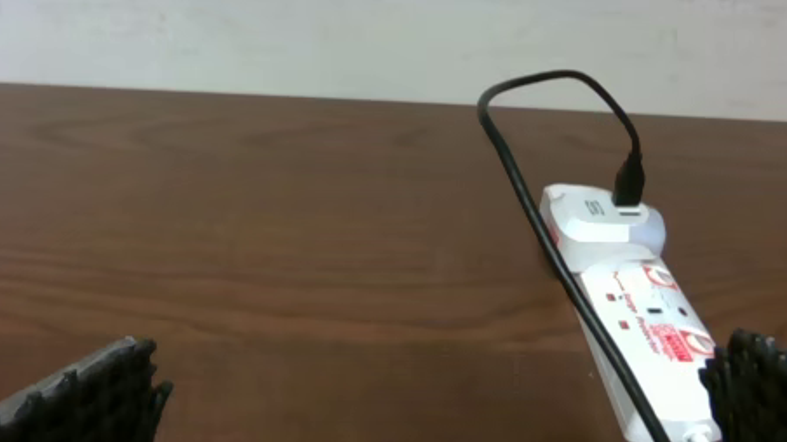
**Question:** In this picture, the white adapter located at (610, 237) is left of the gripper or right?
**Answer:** right

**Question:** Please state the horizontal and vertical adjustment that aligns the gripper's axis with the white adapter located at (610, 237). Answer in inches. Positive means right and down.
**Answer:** 4.5, 4.0

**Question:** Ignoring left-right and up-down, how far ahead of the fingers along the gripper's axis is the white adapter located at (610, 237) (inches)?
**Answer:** 9.1

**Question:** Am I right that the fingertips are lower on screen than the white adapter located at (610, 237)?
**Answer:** yes

